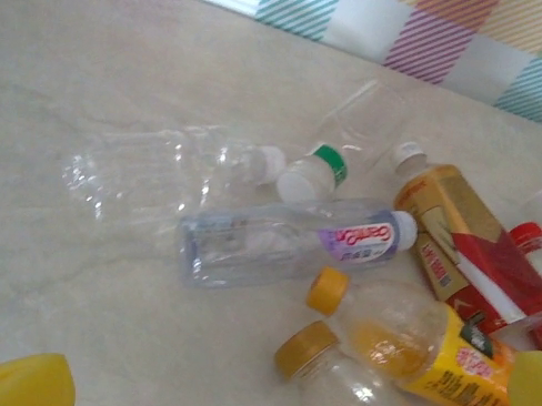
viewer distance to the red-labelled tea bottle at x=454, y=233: 13 in
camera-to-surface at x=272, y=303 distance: 12 in
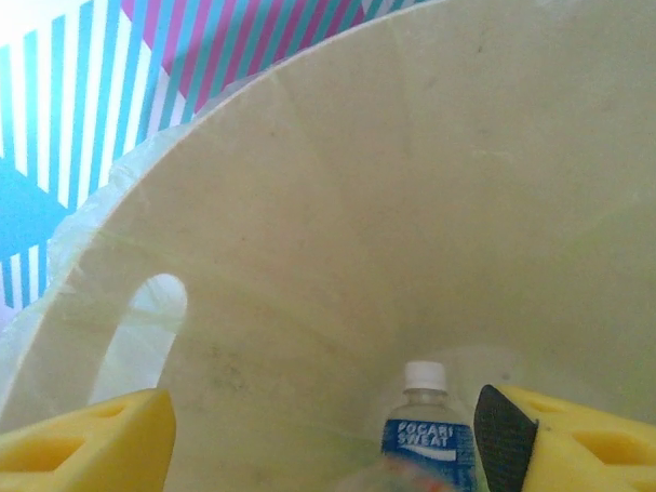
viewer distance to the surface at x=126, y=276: 6 in
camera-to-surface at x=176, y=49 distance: 7 in
